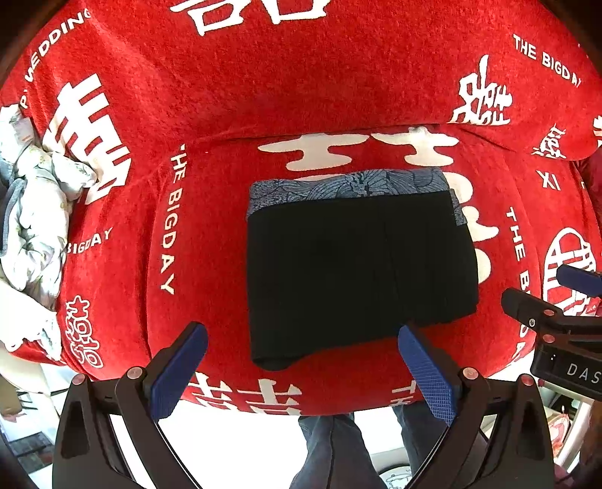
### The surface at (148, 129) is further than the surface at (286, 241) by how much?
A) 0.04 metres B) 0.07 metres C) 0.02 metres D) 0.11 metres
D)

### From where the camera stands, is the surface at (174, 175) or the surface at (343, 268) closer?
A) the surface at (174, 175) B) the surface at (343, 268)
B)

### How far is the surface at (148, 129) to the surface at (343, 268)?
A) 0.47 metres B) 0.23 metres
A)

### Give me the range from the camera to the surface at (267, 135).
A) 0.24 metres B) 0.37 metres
B)

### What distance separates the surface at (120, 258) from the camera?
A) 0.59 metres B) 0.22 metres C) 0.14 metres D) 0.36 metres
D)

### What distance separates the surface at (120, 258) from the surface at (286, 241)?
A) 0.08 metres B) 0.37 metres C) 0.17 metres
B)

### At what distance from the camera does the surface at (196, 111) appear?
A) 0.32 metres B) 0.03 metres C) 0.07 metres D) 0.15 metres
A)

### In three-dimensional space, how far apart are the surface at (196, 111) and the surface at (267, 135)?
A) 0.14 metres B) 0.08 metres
A)

